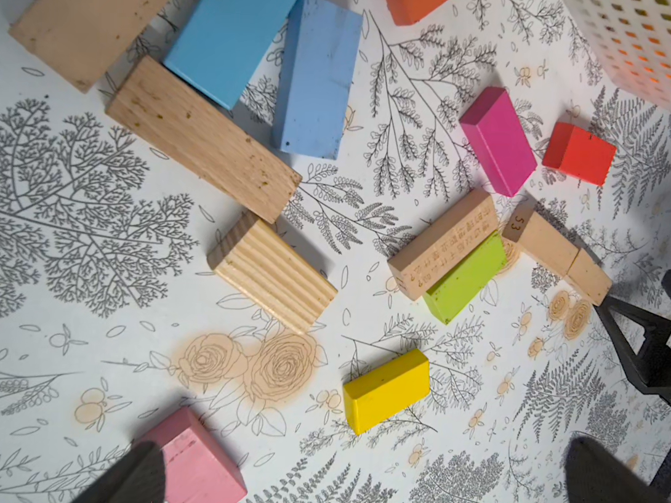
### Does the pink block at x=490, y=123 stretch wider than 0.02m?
Yes.

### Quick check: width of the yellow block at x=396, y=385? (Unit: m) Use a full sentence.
The width of the yellow block at x=396, y=385 is 0.032m.

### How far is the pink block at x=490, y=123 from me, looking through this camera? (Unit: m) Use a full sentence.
The estimated depth of the pink block at x=490, y=123 from the camera is 0.235m.

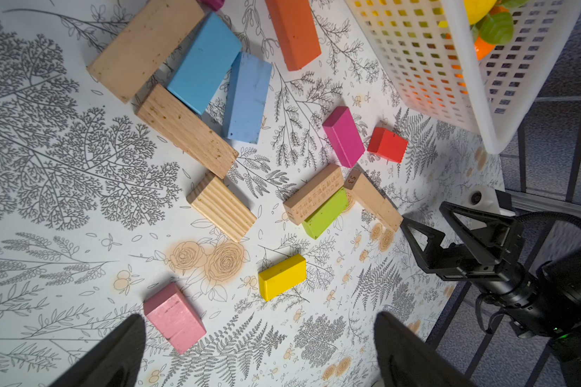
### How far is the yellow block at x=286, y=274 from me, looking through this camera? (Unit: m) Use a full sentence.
The estimated depth of the yellow block at x=286, y=274 from the camera is 0.263m.

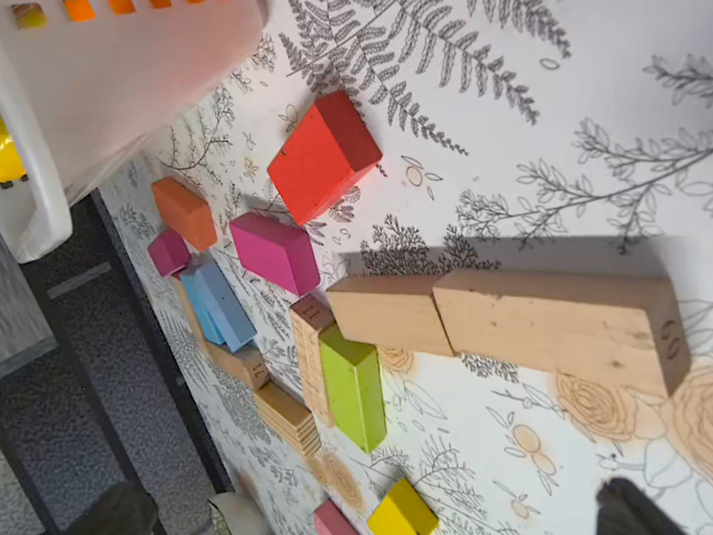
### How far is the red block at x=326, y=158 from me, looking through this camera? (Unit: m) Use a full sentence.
The estimated depth of the red block at x=326, y=158 from the camera is 0.204m.

